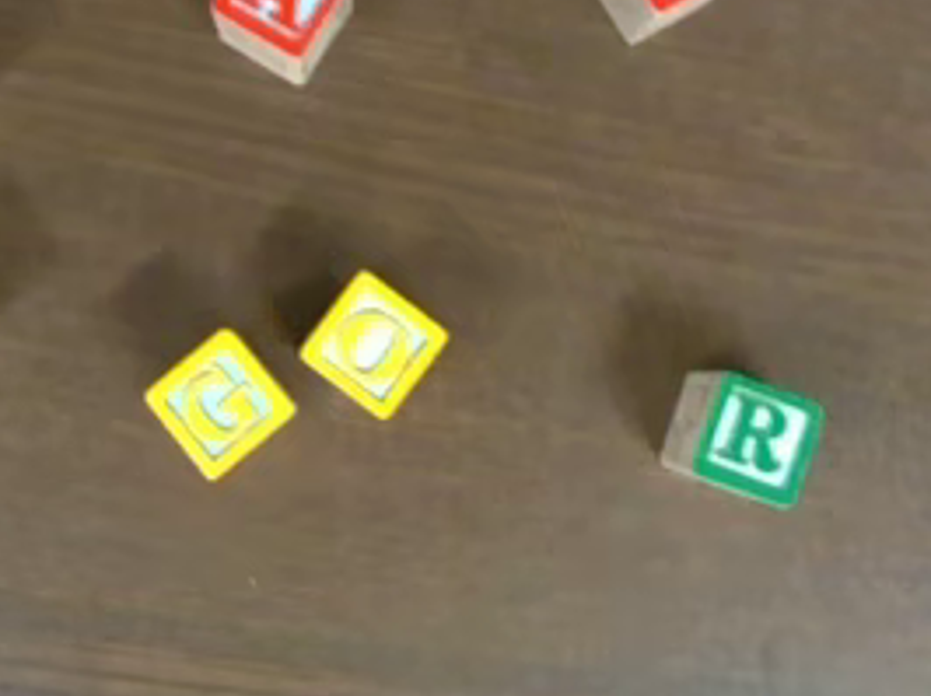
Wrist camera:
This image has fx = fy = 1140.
Pushing the yellow block at [225, 407] leftward: does that bring it nearer the image centre? Answer: no
If every pixel's x were replaced by width minus x, which side would the yellow block at [225, 407] land on, right or left? Answer: right
